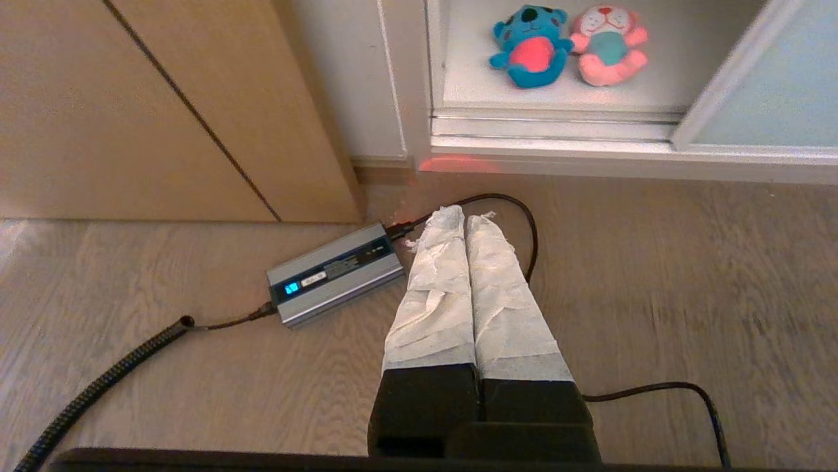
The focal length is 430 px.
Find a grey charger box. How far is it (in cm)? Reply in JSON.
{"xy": [353, 264], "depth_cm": 75.4}
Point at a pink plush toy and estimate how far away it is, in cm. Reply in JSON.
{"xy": [609, 33], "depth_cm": 79.9}
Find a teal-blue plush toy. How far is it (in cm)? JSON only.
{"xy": [537, 50], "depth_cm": 79.0}
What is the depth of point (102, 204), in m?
0.792
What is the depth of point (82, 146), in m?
0.622
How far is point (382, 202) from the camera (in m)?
0.863
